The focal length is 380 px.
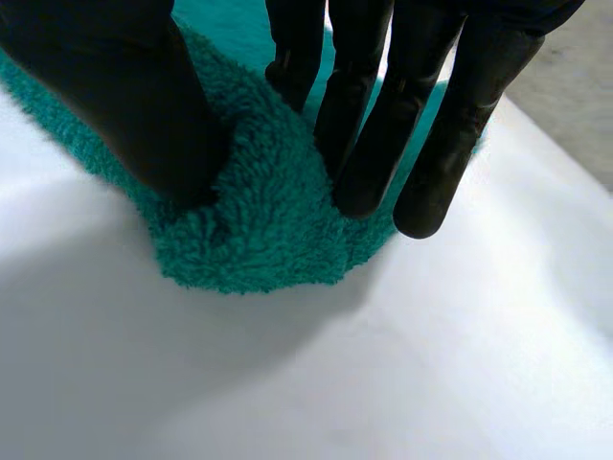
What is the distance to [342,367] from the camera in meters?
0.125

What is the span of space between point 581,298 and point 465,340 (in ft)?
0.468

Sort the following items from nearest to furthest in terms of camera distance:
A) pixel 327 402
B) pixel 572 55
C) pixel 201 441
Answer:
pixel 201 441 → pixel 327 402 → pixel 572 55

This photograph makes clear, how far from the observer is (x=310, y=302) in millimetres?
135

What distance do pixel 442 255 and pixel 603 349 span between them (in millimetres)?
123

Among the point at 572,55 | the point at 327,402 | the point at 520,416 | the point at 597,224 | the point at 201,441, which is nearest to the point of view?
the point at 201,441

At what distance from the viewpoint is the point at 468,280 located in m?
0.194

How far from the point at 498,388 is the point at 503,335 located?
0.032 meters

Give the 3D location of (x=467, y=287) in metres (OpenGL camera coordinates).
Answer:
(0.083, -0.030, -0.189)

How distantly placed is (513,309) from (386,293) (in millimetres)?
89

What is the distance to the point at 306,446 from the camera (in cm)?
10.4

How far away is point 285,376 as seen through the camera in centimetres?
11.3

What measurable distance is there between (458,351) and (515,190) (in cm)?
20.8

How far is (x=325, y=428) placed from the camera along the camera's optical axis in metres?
0.109

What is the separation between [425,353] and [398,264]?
4.1cm

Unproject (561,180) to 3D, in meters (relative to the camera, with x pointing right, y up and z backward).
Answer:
(0.287, 0.051, -0.415)

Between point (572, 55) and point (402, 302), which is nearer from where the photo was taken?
point (402, 302)

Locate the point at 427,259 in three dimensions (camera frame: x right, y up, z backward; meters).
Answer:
(0.062, -0.016, -0.187)

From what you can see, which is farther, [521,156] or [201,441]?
[521,156]

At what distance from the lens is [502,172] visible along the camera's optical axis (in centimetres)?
32.2

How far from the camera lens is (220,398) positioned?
100 millimetres

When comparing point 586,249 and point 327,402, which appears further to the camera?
point 586,249

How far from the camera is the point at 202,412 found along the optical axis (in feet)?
0.316
